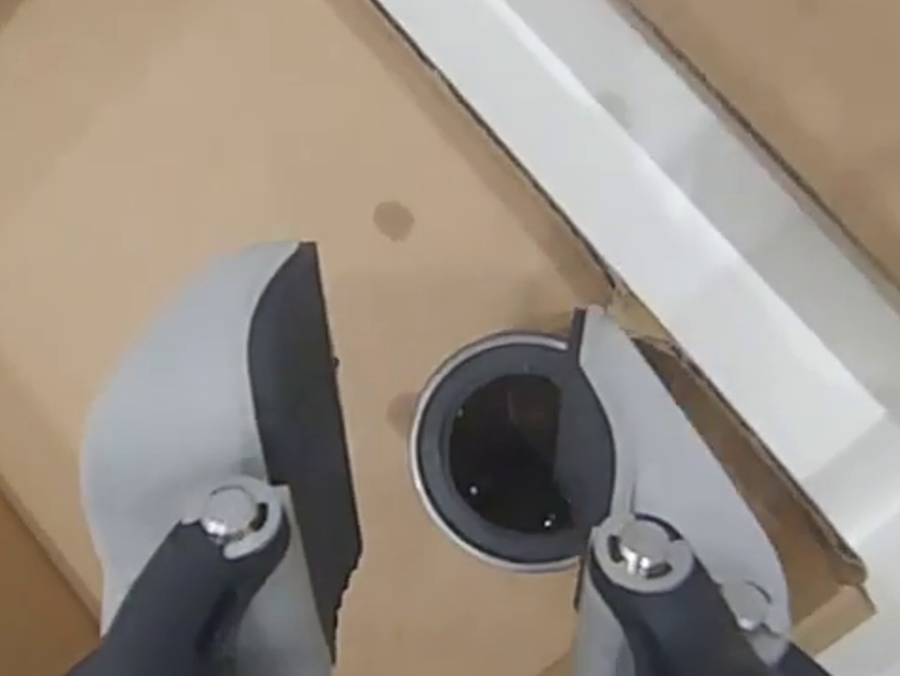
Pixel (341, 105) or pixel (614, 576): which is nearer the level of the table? pixel (341, 105)
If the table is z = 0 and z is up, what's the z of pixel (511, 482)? 6.1 centimeters
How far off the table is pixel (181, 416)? 15.8 centimeters
